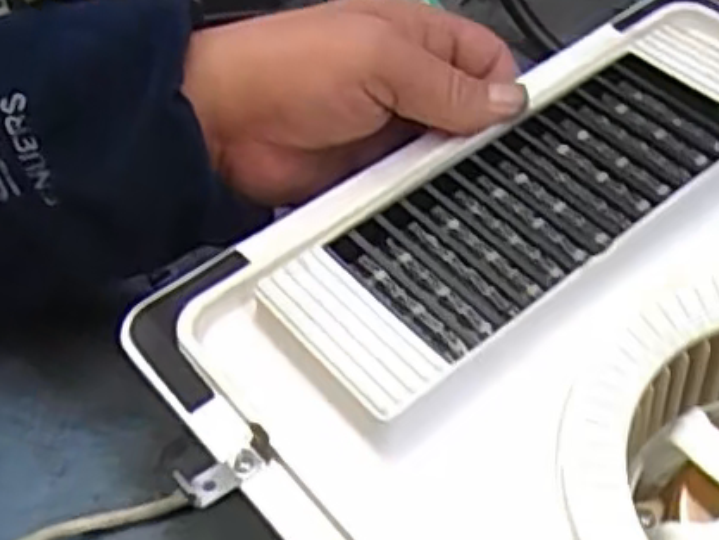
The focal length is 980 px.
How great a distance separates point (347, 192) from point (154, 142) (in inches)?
2.88

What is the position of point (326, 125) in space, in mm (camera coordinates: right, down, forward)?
(-11, -55, 373)

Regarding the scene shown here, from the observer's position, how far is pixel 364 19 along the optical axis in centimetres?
36.6

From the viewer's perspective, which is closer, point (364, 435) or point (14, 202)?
point (364, 435)

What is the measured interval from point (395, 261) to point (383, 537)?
0.339ft

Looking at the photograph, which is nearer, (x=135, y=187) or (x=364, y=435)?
(x=364, y=435)

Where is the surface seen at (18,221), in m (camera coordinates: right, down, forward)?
(-0.123, -0.019, 0.388)

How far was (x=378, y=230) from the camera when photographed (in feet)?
1.17

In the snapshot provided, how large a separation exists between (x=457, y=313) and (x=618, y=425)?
7.0 centimetres

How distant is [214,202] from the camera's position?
0.37m

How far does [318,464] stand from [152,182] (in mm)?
124

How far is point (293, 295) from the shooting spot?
33.8cm

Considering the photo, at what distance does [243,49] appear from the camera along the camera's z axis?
0.37 metres

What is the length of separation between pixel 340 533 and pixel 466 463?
0.04 meters

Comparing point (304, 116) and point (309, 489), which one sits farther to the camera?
point (304, 116)

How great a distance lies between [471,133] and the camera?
0.38m

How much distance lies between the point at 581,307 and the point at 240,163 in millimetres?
146

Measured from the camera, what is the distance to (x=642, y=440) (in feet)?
1.17

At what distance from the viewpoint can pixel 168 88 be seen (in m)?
0.35

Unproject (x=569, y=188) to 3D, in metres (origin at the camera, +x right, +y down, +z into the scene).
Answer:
(0.081, -0.031, 0.369)

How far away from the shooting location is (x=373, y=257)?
352mm
